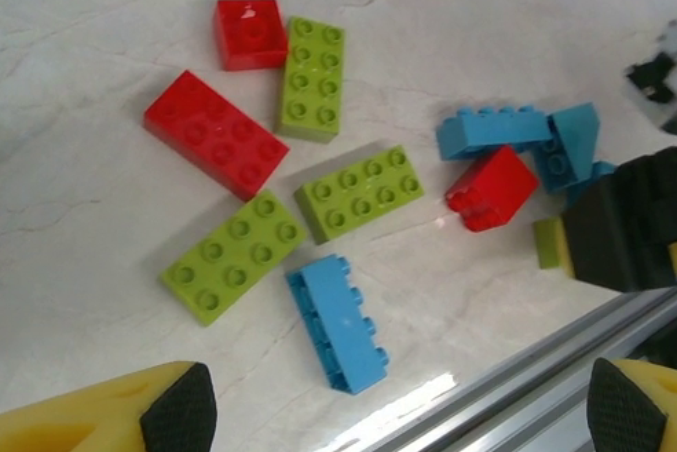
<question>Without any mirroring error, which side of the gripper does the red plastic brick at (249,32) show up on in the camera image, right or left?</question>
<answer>left</answer>
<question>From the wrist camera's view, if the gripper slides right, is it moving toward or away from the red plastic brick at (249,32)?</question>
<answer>away from</answer>
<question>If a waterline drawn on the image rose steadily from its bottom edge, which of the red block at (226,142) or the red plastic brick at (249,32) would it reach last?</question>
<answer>the red plastic brick</answer>
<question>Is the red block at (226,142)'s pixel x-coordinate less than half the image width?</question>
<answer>yes</answer>
